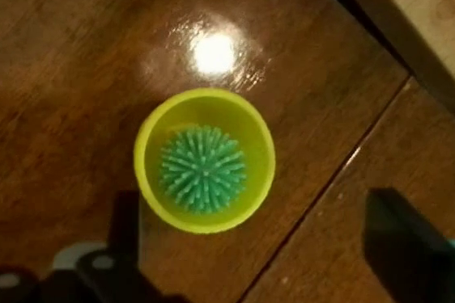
How far apart are the green spiky ball near (204, 167) and the yellow bowl near (207, 107) in real space, point to point (mm)? Answer: ~26 millimetres
How wide is the green spiky ball from the gripper's point of view (mm)? Answer: ~36 millimetres
Does the yellow bowl fit in 80 millimetres of space side to side? Answer yes or no. Answer: yes
Find the depth of the yellow bowl. I need it in mm. Answer: ~252 millimetres
